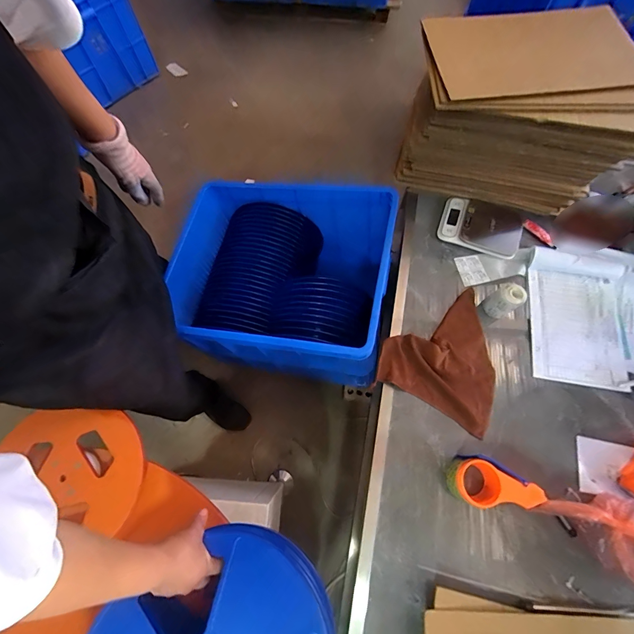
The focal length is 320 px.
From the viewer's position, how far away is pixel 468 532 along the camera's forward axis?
616 millimetres

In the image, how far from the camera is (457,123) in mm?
692

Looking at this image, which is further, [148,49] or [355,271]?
[148,49]

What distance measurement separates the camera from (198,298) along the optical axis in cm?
100.0

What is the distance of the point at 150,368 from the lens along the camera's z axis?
61.4 centimetres

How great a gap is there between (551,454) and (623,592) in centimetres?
23.8

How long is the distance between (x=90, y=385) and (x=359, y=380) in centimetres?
72.5

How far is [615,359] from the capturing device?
72.0 centimetres

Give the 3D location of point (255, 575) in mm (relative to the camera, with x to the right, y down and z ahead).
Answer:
(-87, 363, 452)

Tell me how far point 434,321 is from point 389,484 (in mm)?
365

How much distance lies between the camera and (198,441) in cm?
111.9

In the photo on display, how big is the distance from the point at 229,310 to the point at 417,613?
2.489 feet

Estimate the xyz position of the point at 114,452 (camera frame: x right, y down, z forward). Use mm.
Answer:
(-370, 249, 589)

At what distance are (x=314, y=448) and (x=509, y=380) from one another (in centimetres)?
63.5

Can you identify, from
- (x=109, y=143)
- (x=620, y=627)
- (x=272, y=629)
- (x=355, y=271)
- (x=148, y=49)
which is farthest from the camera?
(x=148, y=49)

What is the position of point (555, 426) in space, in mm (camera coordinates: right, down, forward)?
(507, 234, 684)

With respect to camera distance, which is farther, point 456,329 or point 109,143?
point 456,329

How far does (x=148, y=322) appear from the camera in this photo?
2.014ft

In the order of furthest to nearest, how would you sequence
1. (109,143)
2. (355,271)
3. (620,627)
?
(355,271) → (620,627) → (109,143)

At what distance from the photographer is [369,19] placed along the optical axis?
6.527ft

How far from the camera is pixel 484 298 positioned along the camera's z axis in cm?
74.2

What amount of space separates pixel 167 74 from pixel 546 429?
7.673 feet

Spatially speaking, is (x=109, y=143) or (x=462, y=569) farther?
(x=462, y=569)
